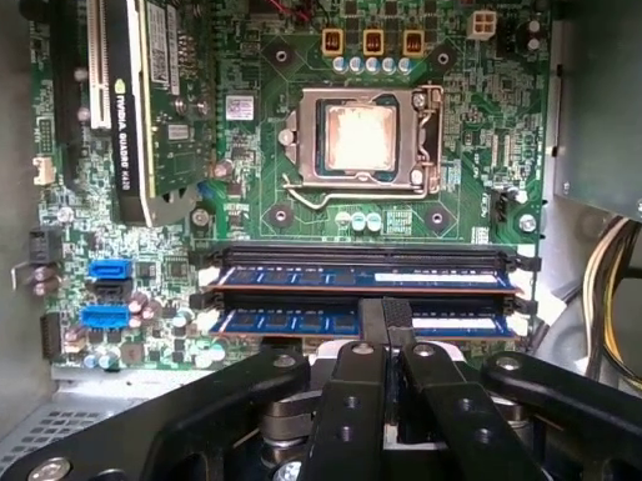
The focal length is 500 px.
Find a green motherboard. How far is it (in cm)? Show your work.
Pixel: (327, 75)
Endpoints: (35, 125), (543, 125)
Size in the image = 543 - 35 = 508 px
True size ~ 24.3 cm
Distance = focal length * true size / size in the image = 500 * 24.3 / 508 = 23.9 cm
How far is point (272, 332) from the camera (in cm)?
21.9
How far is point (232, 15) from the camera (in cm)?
22.8
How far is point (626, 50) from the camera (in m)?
0.18
